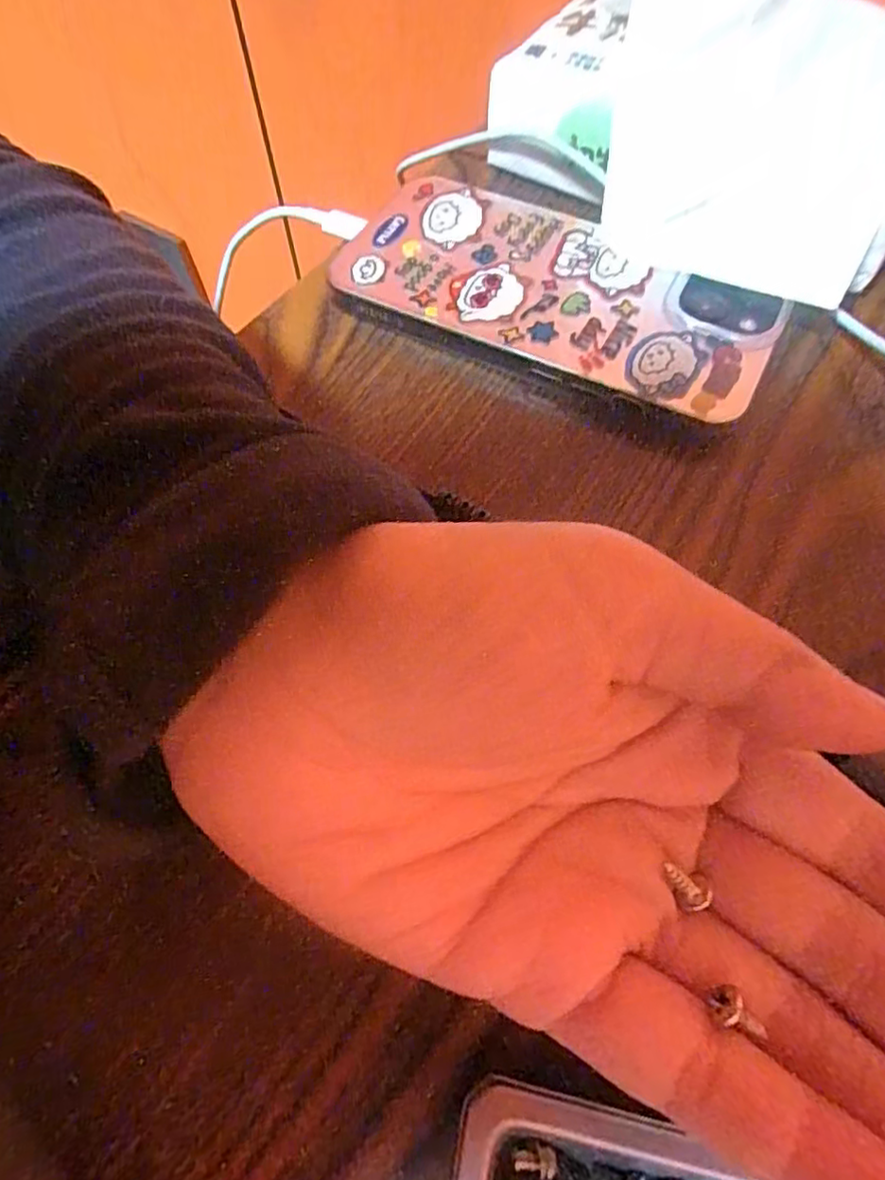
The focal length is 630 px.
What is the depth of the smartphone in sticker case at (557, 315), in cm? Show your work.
Edges: (368, 222), (766, 367)
Real span ≈ 13.9 cm
Span in the image = sqrt((766 - 368)^2 + (367 - 222)^2) = 424 px
Distance = focal length * real span / span in the image = 630 * 13.9 / 424 = 20.7 cm
